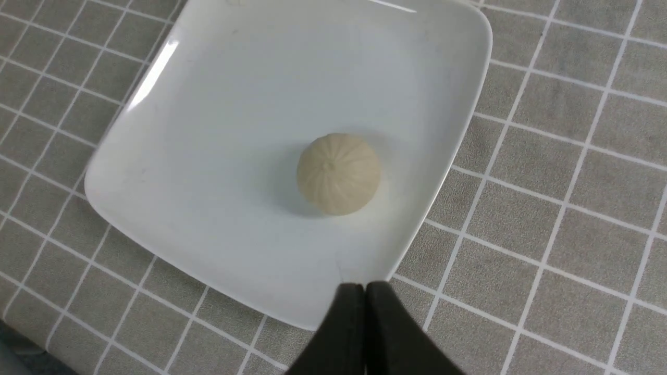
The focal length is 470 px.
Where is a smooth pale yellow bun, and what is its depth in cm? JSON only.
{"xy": [339, 162], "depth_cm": 28.1}
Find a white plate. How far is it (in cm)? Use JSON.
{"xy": [281, 72], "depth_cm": 35.4}
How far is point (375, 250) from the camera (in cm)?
29.8
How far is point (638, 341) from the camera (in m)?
0.26
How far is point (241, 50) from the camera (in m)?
0.37
